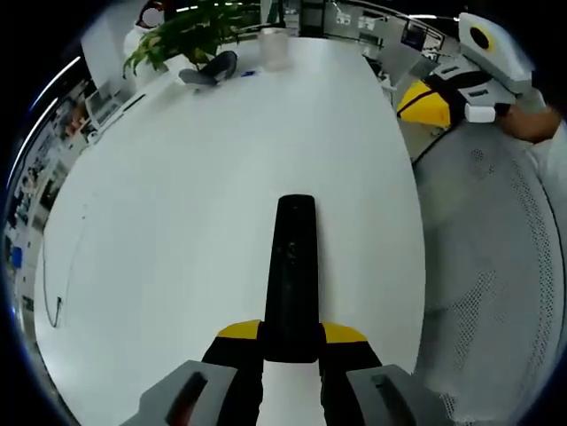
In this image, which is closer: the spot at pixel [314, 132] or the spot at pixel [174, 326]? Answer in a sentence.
Depth-wise, of the spot at pixel [314, 132] and the spot at pixel [174, 326], the nearer is the spot at pixel [174, 326].
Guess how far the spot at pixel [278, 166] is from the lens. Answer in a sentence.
From where the picture was taken, the spot at pixel [278, 166] is about 22.5 cm away.
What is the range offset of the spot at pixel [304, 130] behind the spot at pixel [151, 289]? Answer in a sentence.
The depth of the spot at pixel [304, 130] exceeds that of the spot at pixel [151, 289] by 9.4 cm.
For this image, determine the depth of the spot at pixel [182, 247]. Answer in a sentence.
Looking through the camera, the spot at pixel [182, 247] is about 18.3 cm away.
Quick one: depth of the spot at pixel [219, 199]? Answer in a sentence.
In this image, the depth of the spot at pixel [219, 199] is roughly 20.7 cm.
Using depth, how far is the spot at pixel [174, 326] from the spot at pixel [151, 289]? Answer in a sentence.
The distance of the spot at pixel [174, 326] from the spot at pixel [151, 289] is about 5.2 cm.
